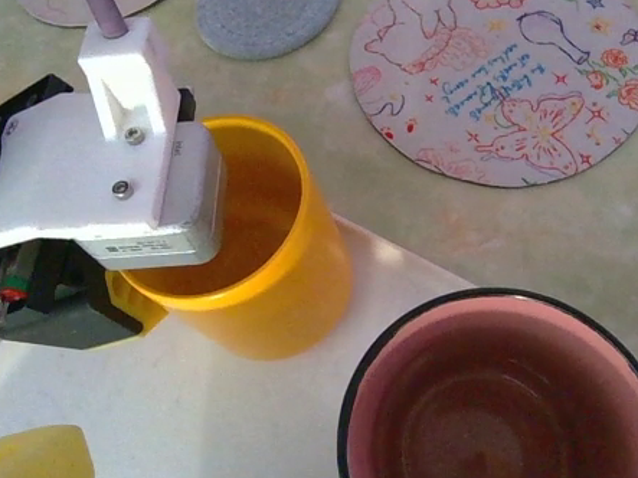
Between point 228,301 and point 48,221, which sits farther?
point 228,301

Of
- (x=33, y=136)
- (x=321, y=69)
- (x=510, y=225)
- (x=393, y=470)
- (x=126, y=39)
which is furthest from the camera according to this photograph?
(x=321, y=69)

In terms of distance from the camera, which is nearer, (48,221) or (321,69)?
(48,221)

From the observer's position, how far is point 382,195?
0.31m

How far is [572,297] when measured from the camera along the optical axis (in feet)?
0.89

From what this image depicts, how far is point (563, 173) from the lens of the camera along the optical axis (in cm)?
29.3

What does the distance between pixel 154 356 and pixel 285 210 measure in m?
0.11

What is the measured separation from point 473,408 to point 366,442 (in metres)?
0.10

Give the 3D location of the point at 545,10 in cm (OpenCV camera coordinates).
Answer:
(14.0, -14.2, 33.5)

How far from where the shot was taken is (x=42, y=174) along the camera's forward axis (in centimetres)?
17.8

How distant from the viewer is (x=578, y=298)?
26.9cm

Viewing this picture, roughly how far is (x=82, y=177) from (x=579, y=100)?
0.865 ft

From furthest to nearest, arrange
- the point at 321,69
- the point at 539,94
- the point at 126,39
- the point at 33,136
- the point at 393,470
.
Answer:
1. the point at 321,69
2. the point at 539,94
3. the point at 393,470
4. the point at 33,136
5. the point at 126,39

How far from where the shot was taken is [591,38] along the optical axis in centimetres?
32.1

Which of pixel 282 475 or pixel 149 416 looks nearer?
pixel 282 475

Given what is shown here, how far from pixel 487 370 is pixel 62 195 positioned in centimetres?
18.7

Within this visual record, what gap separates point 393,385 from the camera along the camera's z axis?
0.634 ft

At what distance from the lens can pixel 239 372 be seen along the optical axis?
0.29 metres

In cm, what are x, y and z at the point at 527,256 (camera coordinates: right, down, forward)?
(10.8, 0.9, 28.3)

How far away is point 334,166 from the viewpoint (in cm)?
32.8

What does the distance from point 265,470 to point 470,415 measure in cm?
10.0

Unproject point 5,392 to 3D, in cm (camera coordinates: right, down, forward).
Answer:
(-16.9, 8.3, 31.5)

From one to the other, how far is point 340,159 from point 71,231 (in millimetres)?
188
